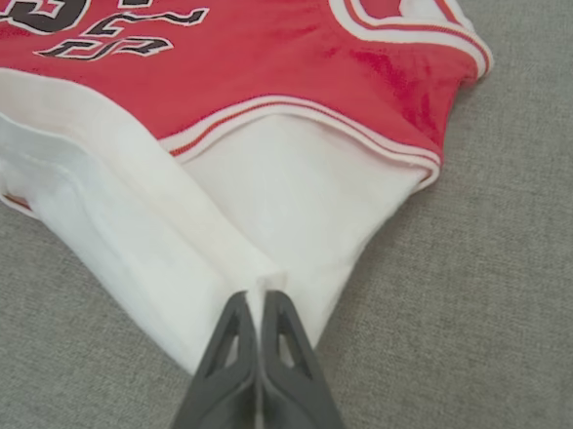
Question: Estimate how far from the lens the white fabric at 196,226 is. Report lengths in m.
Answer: Roughly 0.13 metres.

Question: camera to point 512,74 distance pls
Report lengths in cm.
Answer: Its depth is about 20 centimetres.

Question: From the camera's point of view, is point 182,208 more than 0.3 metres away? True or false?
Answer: False.

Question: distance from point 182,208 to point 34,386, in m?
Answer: About 0.08 metres.

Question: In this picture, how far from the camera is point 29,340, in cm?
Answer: Estimated at 15 centimetres.

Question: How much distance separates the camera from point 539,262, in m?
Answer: The depth is 0.14 metres.

